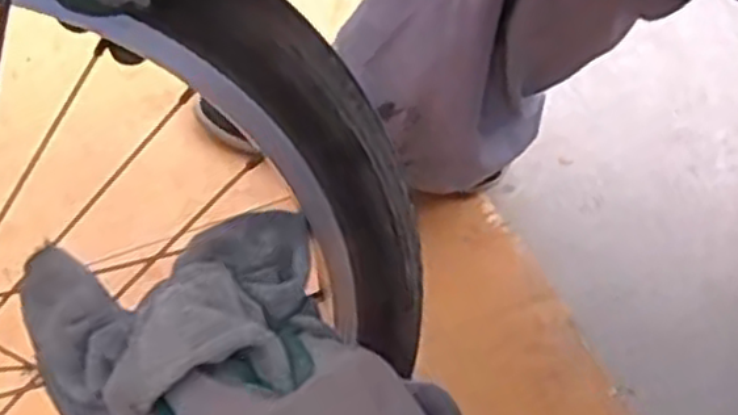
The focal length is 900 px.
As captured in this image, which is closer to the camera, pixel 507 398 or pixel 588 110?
pixel 507 398

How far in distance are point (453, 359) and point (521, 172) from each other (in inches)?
7.52

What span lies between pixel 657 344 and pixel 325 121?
0.452 meters

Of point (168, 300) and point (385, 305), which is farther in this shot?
point (385, 305)

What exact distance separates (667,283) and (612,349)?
0.308 feet

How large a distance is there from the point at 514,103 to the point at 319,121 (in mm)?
282

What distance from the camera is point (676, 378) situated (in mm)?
718

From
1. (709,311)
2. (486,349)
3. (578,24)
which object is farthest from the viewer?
(709,311)

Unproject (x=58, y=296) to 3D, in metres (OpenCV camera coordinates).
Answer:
(-0.128, 0.037, 0.365)

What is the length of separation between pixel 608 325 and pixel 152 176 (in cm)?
37.6

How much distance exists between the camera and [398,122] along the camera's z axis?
64.2cm

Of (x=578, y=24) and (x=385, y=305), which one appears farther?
(x=578, y=24)

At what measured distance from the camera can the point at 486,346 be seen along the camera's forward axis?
0.692 meters

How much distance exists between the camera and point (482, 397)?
2.198 feet

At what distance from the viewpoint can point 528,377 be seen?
684 millimetres

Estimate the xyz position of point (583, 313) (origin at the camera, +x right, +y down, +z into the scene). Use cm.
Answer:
(16.5, 8.2, 72.5)

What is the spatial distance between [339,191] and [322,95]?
4.5 centimetres

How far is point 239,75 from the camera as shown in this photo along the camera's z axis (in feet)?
1.152

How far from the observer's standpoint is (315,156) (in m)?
0.380

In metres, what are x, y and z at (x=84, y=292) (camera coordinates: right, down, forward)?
(-0.117, 0.035, 0.364)

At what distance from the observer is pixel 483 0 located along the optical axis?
1.756ft

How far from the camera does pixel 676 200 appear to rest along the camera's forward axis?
816mm

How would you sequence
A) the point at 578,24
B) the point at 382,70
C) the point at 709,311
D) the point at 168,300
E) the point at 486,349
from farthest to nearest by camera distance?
the point at 709,311, the point at 486,349, the point at 382,70, the point at 578,24, the point at 168,300
